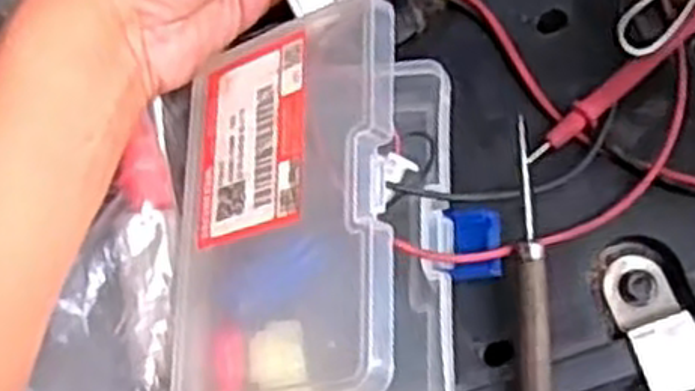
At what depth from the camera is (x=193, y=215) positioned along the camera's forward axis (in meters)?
0.378

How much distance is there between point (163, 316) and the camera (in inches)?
14.60

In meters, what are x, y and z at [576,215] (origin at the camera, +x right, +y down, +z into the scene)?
(0.085, 0.008, 0.393)

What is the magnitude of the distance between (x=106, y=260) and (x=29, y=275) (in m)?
0.056

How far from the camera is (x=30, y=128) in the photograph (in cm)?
33.0

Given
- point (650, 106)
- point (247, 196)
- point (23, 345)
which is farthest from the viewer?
point (650, 106)

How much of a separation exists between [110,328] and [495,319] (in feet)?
0.463

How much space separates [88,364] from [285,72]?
126 millimetres

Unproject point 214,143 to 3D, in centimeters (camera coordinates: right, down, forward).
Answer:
(-4.8, -1.9, 37.8)

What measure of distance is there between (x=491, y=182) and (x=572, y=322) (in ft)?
0.197

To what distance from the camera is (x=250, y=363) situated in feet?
1.252

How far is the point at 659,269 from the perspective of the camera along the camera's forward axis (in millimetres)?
391

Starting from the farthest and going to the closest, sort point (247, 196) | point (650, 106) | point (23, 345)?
point (650, 106) → point (247, 196) → point (23, 345)

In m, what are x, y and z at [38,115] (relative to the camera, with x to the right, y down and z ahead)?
(-0.099, -0.026, 0.334)

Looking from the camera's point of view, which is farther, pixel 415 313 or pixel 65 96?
pixel 415 313

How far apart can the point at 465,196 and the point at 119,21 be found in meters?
0.140

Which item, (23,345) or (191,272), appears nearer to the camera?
(23,345)

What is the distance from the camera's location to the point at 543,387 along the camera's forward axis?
14.58 inches

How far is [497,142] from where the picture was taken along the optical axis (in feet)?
1.320

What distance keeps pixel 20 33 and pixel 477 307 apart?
18.9cm

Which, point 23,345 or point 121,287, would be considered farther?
point 121,287

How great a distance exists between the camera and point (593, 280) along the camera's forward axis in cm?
39.5

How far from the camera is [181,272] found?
1.231ft
